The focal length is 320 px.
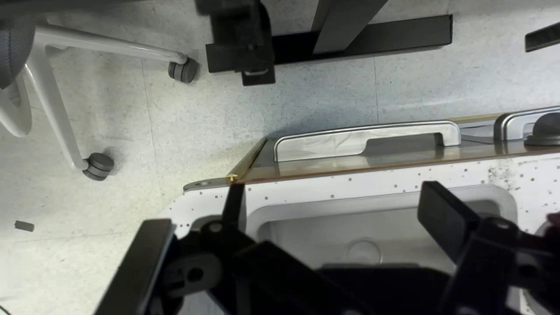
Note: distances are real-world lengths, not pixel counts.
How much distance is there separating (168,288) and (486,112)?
94.6 cm

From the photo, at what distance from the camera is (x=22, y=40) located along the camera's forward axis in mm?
433

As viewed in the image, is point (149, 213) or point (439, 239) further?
point (149, 213)

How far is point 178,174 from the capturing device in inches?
34.66

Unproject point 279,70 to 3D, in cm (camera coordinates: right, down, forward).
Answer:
(0.1, -23.0, 83.9)

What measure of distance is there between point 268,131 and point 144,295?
78.3 cm

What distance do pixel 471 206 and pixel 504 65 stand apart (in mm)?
711

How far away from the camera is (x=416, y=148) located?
42.6cm

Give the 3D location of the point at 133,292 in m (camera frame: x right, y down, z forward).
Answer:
(-0.038, 0.035, 0.083)

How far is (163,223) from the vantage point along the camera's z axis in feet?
0.371

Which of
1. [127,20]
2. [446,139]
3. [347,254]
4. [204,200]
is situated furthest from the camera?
[127,20]

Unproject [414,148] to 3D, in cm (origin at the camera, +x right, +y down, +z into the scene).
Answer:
(17.9, -1.3, 42.6)

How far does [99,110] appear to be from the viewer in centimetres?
86.6

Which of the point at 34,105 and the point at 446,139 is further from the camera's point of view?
the point at 34,105

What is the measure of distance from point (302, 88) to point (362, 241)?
55.1cm

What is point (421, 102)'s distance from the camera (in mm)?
842

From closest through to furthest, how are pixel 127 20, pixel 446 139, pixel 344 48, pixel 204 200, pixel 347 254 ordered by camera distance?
pixel 204 200
pixel 347 254
pixel 446 139
pixel 344 48
pixel 127 20

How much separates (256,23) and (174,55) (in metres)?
0.648

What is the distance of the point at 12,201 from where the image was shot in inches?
35.97

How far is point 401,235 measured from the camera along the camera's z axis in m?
0.358

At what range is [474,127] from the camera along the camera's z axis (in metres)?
0.466

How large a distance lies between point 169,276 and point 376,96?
822 mm

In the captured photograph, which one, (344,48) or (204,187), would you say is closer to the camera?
(204,187)
